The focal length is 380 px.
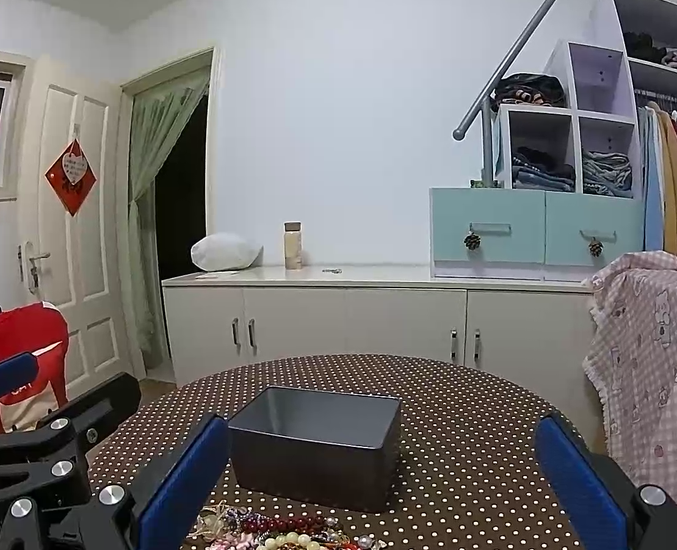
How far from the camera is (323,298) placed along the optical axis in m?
1.206

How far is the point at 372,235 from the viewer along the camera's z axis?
1602 millimetres

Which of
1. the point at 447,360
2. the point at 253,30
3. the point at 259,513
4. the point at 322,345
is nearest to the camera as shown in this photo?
the point at 259,513

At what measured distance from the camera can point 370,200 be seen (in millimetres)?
1586

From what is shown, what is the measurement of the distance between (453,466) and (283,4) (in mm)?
2115

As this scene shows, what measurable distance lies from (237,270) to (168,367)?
1262 millimetres

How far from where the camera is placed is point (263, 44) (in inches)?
65.61

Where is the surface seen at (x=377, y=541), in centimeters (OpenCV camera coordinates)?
(2.4, 19.8, 22.9)

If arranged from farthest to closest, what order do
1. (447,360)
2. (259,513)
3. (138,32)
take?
(138,32) > (447,360) > (259,513)

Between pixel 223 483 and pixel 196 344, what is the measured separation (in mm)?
1166

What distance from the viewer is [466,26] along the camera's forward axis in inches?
53.35

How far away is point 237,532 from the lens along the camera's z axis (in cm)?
23.3

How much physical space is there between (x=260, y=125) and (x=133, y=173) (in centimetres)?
109.6

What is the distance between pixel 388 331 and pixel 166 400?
2.549 feet

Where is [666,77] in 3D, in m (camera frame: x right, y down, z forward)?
(1.207, -0.817, 0.881)

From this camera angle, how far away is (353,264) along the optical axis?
1.645 meters

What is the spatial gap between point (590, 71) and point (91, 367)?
281.4cm

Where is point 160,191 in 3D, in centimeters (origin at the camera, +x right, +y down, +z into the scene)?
(-128.4, -61.1, 245.6)

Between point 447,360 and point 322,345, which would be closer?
point 447,360

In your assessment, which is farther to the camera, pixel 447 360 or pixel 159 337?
pixel 159 337

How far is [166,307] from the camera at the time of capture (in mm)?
1408

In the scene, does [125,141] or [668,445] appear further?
[125,141]

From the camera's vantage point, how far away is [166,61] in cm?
187.7
